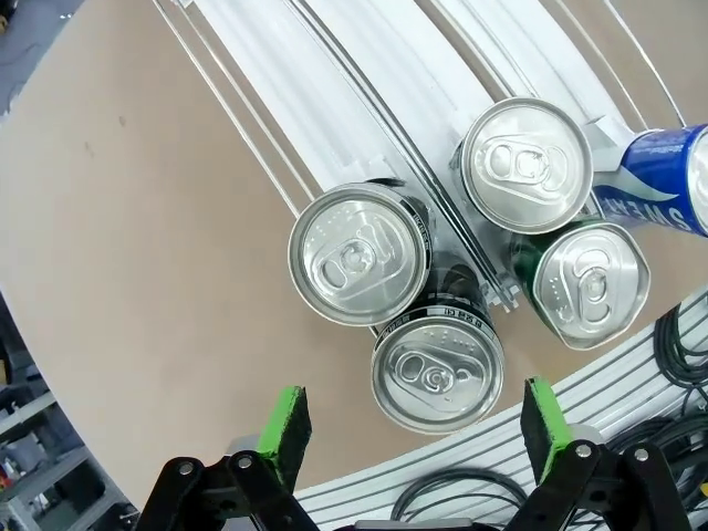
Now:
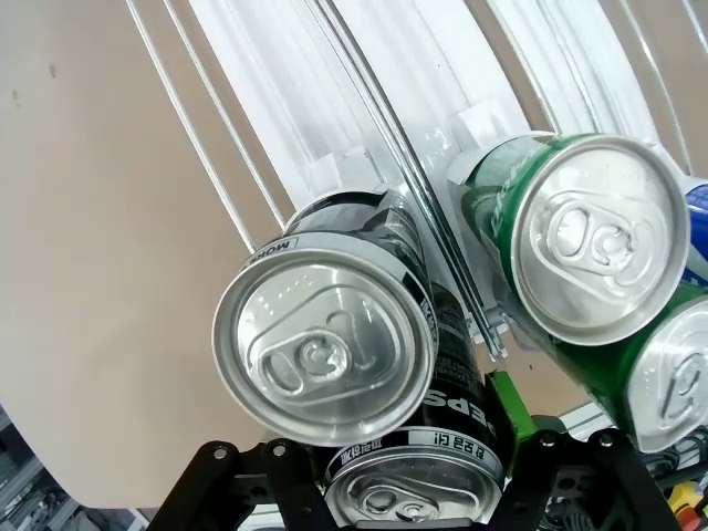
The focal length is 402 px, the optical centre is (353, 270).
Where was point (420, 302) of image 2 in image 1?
[413, 215]
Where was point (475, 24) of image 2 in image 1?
[454, 49]
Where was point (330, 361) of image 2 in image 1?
[362, 260]
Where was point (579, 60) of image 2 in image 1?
[540, 62]
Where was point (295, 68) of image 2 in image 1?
[322, 101]
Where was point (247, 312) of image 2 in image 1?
[309, 237]
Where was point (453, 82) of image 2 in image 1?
[443, 96]
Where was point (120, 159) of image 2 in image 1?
[185, 187]
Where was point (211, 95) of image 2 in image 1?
[258, 129]
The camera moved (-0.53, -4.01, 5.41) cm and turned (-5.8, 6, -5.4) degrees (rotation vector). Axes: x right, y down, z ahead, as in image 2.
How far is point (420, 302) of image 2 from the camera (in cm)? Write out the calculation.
In image 1: (413, 215)
Lens distortion: small
Without the rotation = (413, 215) rotated by (5.8, -6, 5.4) degrees = (378, 178)
Parallax in y = 178 - 302 = -124 px
Pixels from centre = 178 - 270 = -92 px
Depth = (focal length * move down - pixels from centre * move ahead) / parallax = (402 * (-4.01) - (-92) * 5.41) / (-124) = (-1612.02 - (-497.72)) / (-124) = -1114.3 / (-124) = 9.0 cm
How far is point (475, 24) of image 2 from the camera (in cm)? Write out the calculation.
In image 1: (454, 49)
Lens distortion: too large to triangulate
Estimated depth: about 18.3 cm
